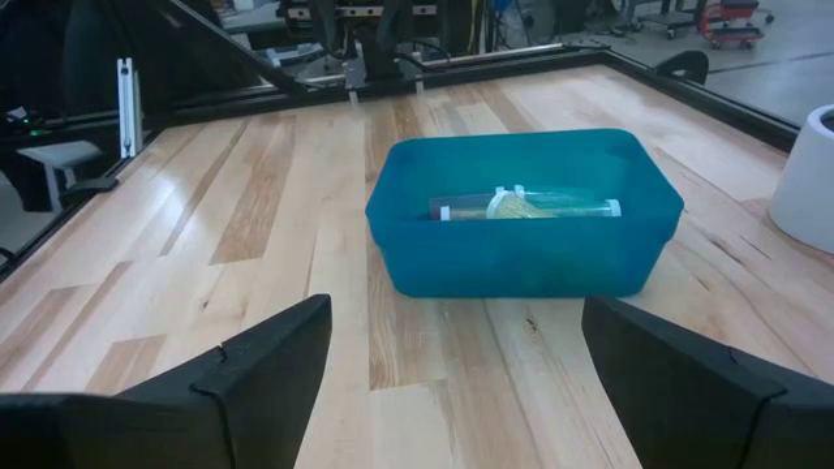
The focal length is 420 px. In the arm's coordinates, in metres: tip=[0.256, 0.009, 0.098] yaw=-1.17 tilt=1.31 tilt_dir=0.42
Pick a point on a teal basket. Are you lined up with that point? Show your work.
Teal basket: pixel (580, 255)
Where the gripper would land if it went straight down: below the image
Offset right in the image ≈ 0.079 m
Offset up in the image ≈ 0.118 m
Image right, in the arm's axes = (cos(yaw), sin(yaw)) = (cos(-1.17), sin(-1.17)) = (0.390, -0.921)
Image up, in the arm's axes = (-sin(yaw), cos(yaw)) = (0.921, 0.390)
Move = offset right × image right + offset up × image up = 0.079 × (0.390, -0.921) + 0.118 × (0.921, 0.390) = (0.139, -0.027) m
Target = tip + move = (0.256, 0.009) + (0.139, -0.027) = (0.395, -0.018) m
Distance to move = √(0.139² + (-0.027)²) = 0.142 m
Lined up (within 0.02 m)? 0.142 ≥ 0.02, so no
